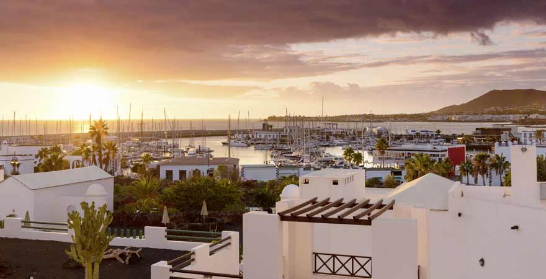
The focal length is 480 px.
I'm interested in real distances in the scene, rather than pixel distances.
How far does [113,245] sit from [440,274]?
13390mm

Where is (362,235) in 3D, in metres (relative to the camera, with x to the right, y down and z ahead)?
(3.07, 3.30, 16.70)

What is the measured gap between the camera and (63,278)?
1552cm

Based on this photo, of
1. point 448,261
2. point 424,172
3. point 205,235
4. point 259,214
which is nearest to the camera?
point 259,214

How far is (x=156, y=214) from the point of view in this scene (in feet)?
93.2

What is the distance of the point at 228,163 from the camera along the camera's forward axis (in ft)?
193

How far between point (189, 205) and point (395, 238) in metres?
22.5

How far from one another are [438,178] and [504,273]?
902 centimetres

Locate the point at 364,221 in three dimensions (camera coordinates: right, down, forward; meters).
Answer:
(1.73, 1.55, 9.19)

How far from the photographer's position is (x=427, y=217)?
421 inches

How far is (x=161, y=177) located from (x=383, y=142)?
37.1 metres

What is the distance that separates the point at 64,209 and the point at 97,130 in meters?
28.9

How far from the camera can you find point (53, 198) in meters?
26.3

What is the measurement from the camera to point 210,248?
45.9ft

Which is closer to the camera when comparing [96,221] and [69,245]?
[96,221]

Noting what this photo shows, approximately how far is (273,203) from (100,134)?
92.0 ft

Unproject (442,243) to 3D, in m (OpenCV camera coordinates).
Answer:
(7.24, 4.45, 20.77)

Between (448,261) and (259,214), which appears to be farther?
(448,261)

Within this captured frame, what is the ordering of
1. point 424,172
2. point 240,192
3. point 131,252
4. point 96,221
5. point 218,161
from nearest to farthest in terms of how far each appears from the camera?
point 96,221, point 131,252, point 240,192, point 424,172, point 218,161

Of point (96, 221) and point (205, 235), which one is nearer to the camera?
point (96, 221)

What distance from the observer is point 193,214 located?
29.1 metres

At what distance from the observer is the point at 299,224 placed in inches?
437

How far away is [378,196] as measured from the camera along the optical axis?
25031 mm
